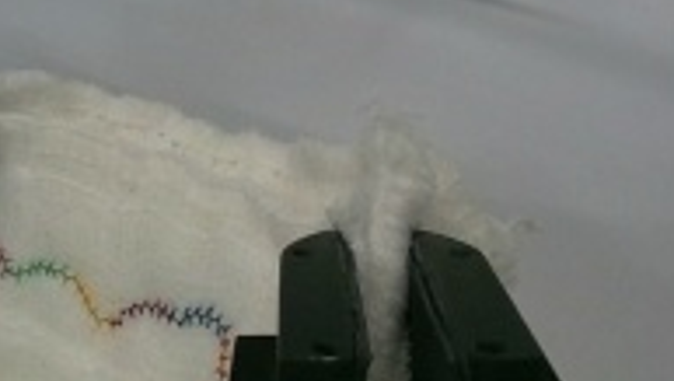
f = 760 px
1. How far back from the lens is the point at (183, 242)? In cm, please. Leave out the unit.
12.7
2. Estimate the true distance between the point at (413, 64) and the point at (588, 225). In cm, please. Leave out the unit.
7.0
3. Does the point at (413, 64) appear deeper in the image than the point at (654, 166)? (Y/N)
Y.
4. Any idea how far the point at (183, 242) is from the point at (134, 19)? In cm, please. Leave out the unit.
15.3
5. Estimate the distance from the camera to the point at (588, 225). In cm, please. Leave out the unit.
16.9
